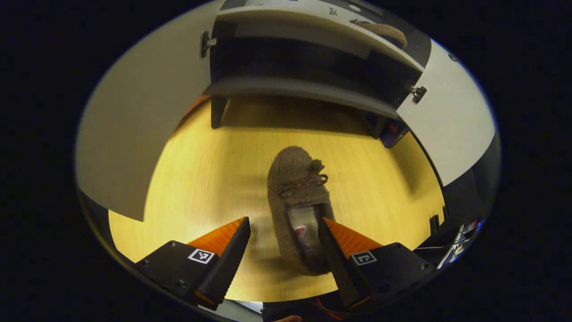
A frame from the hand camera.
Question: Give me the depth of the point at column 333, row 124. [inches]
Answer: 15.4 in

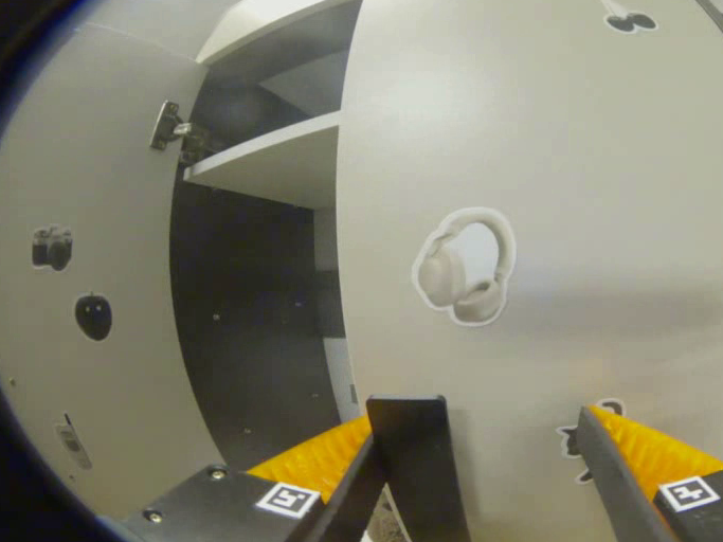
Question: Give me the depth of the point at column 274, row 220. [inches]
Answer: 19.2 in

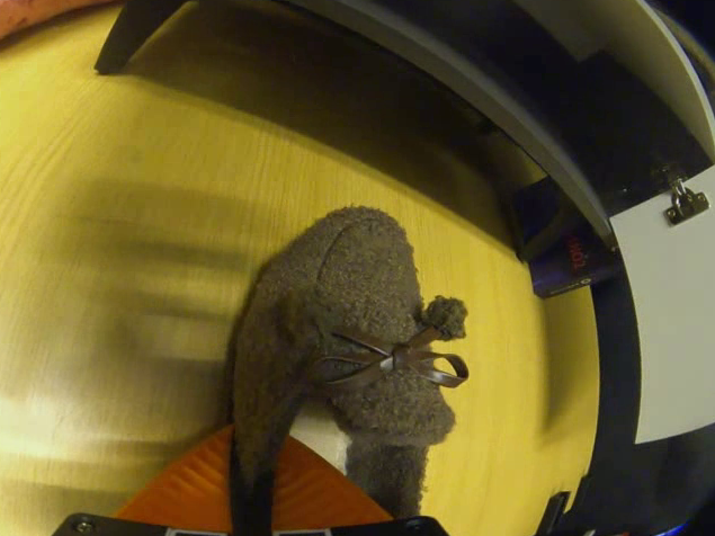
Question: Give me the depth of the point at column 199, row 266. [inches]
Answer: 6.7 in

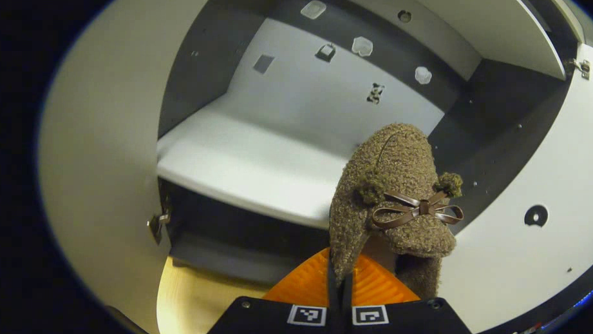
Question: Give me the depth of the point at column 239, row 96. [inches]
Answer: 15.9 in

